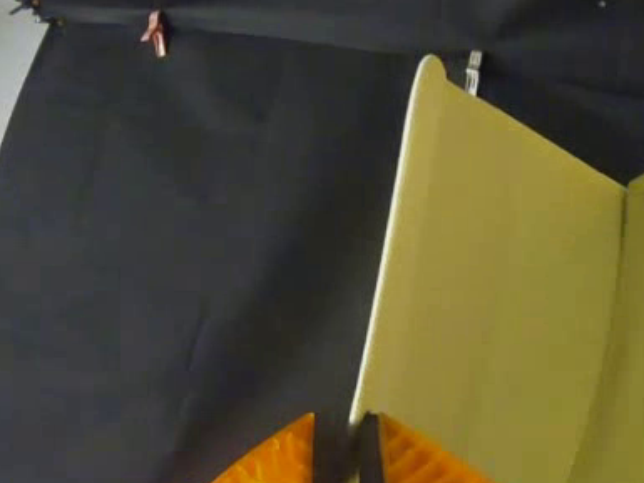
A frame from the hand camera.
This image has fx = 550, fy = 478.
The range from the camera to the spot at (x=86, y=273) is 111.9 centimetres.
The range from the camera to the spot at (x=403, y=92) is 101.4 centimetres.
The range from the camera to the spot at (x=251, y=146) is 108.8 centimetres.
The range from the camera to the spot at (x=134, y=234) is 111.5 centimetres.
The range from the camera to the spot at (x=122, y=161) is 117.0 centimetres.
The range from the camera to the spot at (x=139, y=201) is 113.1 centimetres.
